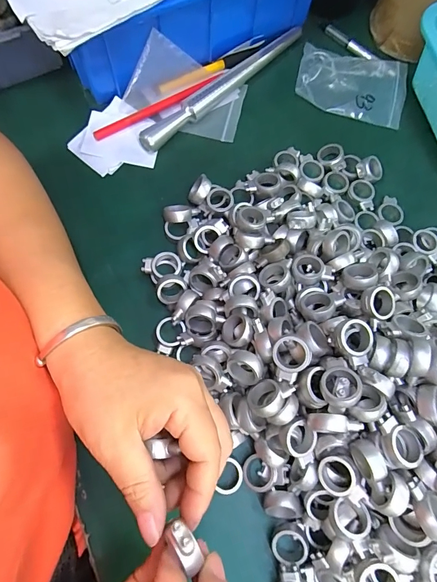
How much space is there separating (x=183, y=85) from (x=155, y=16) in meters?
0.08

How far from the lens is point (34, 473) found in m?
0.20

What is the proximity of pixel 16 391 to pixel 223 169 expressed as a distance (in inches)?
10.45

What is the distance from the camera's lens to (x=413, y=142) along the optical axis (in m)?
0.38

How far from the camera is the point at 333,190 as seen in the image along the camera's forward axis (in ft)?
1.15

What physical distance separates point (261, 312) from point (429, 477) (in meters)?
0.16

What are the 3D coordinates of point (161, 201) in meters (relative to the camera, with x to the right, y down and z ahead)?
(-0.056, -0.088, 0.343)

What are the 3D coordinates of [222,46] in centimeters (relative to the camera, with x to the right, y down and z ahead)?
(0.5, -26.9, 38.5)

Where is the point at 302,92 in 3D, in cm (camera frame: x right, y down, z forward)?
(9.2, -21.8, 38.2)

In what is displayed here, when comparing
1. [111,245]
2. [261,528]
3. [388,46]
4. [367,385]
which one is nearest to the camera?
[367,385]

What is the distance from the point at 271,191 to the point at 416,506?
26.7 centimetres

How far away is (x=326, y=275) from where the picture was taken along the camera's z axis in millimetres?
284

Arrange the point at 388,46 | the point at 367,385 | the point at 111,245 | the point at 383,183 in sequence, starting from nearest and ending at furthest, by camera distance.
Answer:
the point at 367,385 → the point at 111,245 → the point at 383,183 → the point at 388,46

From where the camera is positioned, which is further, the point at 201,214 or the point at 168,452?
the point at 201,214

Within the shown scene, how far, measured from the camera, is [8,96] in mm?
381

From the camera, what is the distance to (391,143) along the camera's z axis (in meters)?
0.38

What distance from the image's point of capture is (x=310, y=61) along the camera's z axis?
38.7cm

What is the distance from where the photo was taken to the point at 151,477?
18.3 centimetres

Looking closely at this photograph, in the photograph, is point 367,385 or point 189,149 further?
point 189,149

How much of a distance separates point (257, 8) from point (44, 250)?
1.100 feet

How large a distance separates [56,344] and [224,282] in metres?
0.14

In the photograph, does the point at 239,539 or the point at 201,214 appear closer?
the point at 239,539

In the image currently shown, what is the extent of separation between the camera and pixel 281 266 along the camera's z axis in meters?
0.30
